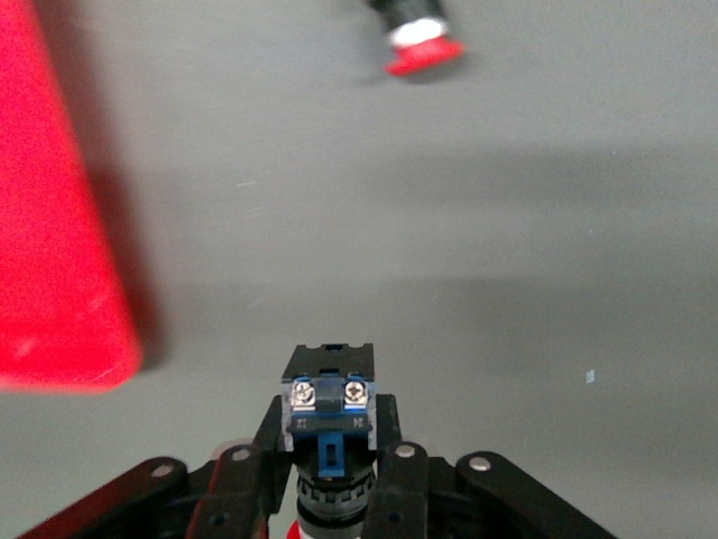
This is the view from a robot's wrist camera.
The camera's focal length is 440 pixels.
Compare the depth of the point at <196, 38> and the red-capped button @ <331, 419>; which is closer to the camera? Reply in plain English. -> Of the red-capped button @ <331, 419> and the point at <196, 38>, the one nearer the lens is the red-capped button @ <331, 419>.
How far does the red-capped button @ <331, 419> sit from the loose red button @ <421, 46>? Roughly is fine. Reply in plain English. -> The vector from the loose red button @ <421, 46> to the red-capped button @ <331, 419> has a length of 18 centimeters.
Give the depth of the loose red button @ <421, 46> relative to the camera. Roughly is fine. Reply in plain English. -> The range from the camera to the loose red button @ <421, 46> is 21 centimeters.
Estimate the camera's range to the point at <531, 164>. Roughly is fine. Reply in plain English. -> The camera depth at the point at <531, 164> is 25 centimeters.
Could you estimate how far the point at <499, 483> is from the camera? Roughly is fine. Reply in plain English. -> The point at <499, 483> appears at a camera distance of 10 centimeters.
